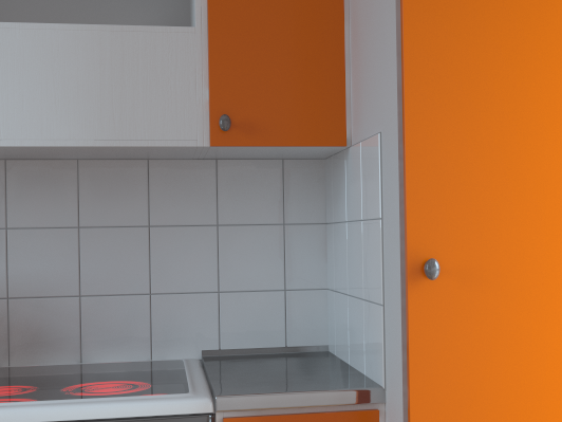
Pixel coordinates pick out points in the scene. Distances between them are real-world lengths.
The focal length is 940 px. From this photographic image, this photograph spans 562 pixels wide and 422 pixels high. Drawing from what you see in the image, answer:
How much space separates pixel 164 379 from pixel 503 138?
3.24 feet

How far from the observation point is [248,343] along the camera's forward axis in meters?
2.63

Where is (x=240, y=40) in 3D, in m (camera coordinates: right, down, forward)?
(-0.10, -0.41, 2.29)

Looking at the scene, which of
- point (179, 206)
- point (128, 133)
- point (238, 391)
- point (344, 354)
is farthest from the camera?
point (179, 206)

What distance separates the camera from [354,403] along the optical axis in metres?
1.99

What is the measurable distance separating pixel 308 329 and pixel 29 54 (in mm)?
1052

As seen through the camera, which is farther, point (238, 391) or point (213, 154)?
point (213, 154)

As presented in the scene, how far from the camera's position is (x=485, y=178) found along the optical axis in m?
1.76

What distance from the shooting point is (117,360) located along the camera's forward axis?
2587mm

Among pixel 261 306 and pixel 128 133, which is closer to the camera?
pixel 128 133

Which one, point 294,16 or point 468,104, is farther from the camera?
point 294,16

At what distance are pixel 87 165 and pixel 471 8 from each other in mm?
1238

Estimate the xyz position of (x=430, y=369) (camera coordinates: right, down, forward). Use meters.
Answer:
(0.28, 0.30, 1.75)

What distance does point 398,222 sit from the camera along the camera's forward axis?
1.87 m

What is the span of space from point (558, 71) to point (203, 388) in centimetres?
101

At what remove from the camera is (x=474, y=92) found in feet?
5.79

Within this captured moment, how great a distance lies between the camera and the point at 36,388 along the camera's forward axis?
213 centimetres

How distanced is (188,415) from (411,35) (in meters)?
0.89

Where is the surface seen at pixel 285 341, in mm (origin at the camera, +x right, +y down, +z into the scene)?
(14, 369, 2650)

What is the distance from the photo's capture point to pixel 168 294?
2.61m

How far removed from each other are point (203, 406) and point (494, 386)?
1.98 feet

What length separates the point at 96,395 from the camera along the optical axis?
6.61 feet

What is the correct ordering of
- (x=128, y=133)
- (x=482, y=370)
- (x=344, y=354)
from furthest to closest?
(x=344, y=354) > (x=128, y=133) > (x=482, y=370)
